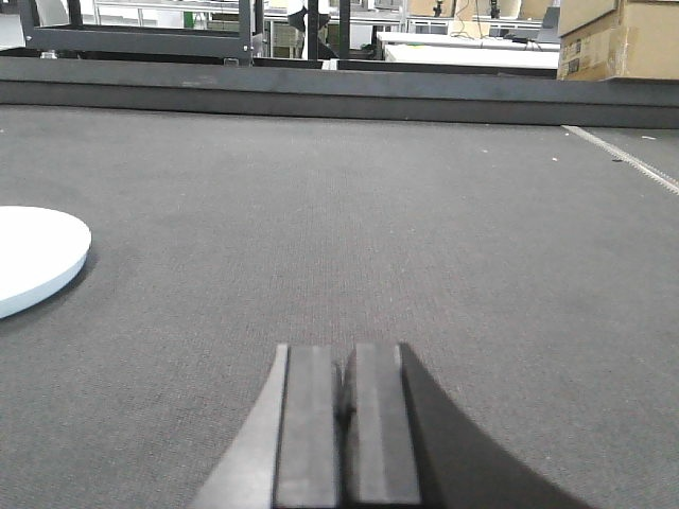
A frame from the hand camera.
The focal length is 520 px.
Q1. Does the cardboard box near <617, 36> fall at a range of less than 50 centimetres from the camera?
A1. no

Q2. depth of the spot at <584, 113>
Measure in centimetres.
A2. It's 95.5 centimetres away.

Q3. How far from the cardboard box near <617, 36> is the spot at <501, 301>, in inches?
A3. Close to 27.9 inches.

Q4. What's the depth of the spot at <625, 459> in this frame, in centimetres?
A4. I'd say 27.4 centimetres.

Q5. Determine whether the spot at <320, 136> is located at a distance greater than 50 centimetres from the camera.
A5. yes

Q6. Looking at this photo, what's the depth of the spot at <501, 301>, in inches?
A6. Roughly 16.2 inches from the viewpoint.

